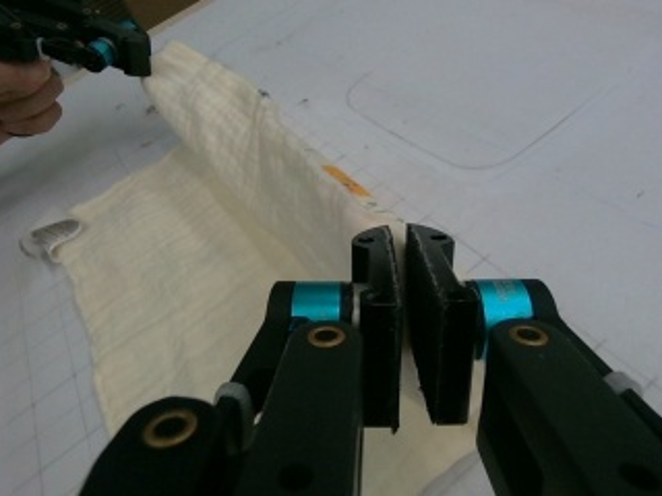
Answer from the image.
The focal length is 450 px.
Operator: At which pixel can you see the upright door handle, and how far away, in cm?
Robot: Not in view.
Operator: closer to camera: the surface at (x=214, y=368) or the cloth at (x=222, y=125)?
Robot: surface at (x=214, y=368)
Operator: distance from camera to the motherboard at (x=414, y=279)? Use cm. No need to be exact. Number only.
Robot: No motherboard visible.
